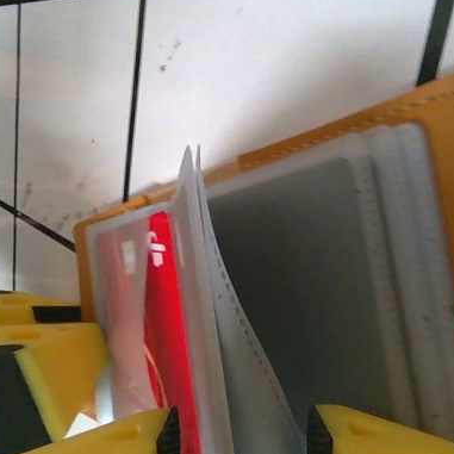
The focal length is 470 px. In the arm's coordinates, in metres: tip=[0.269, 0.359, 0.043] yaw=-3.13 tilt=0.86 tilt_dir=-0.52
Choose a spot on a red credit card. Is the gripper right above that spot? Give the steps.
Red credit card: at (163, 329)
Going straight down, the gripper lands at: (285, 412)
Offset right in the picture ≈ -0.050 m
Offset up in the picture ≈ 0.011 m
Picture right, in the arm's axes = (cos(yaw), sin(yaw)) = (cos(-3.13), sin(-3.13)) = (-1.000, -0.012)
Picture up, in the arm's axes = (-sin(yaw), cos(yaw)) = (0.012, -1.000)
Move = offset right × picture right + offset up × picture up = -0.050 × (-1.000, -0.012) + 0.011 × (0.012, -1.000) = (0.050, -0.010) m
Target = tip + move = (0.269, 0.359) + (0.050, -0.010) = (0.319, 0.349) m
Distance to move = √(0.050² + (-0.010)²) = 0.051 m
Lined up (within 0.02 m)? 0.051 ≥ 0.02, so no
